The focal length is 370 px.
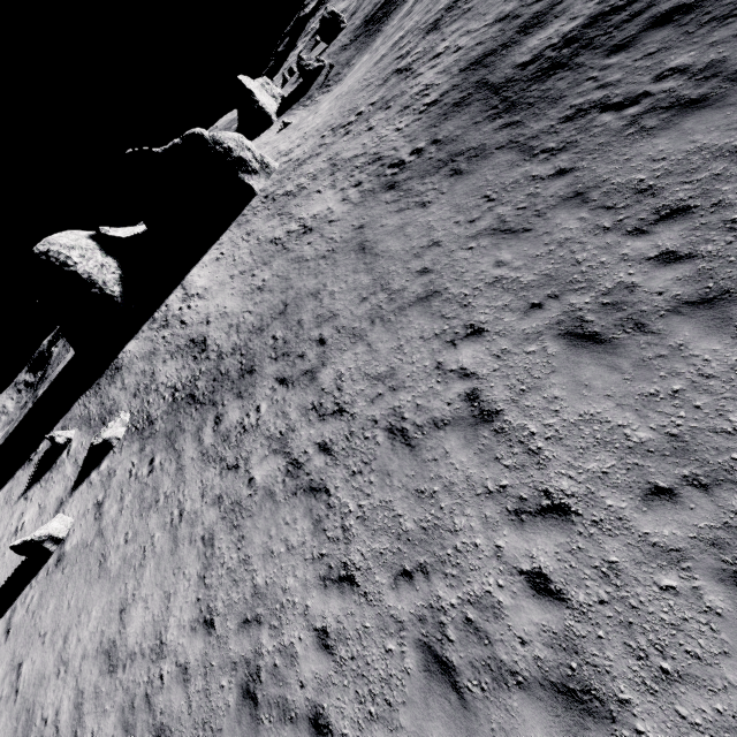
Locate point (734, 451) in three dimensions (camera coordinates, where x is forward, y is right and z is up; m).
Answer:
(4.61, 4.58, -1.05)

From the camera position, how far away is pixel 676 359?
18.2 feet

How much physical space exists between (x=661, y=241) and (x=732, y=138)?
2344 mm

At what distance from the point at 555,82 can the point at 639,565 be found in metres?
13.3

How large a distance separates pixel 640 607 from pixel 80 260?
29.8m

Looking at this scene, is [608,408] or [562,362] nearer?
[608,408]

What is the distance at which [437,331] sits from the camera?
30.3ft

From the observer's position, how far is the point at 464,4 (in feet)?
68.7

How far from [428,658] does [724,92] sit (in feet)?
38.6

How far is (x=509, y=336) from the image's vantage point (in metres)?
7.76

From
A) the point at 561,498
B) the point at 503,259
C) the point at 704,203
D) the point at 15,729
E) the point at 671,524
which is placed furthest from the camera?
the point at 15,729

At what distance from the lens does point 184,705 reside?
25.7ft

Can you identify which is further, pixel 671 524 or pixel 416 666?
pixel 416 666

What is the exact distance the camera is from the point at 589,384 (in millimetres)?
6203

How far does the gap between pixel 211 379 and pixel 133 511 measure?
570 cm

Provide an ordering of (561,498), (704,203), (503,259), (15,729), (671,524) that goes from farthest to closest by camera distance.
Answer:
(15,729) → (503,259) → (704,203) → (561,498) → (671,524)

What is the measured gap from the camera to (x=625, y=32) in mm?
10281

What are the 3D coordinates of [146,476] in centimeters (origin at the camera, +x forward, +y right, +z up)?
(1451, -873, -424)

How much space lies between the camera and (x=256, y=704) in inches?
271

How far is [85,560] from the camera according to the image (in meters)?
13.3

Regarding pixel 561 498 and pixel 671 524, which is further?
pixel 561 498

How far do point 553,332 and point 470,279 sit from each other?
9.68ft

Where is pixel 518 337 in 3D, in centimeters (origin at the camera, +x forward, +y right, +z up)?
(760, 310, 63)
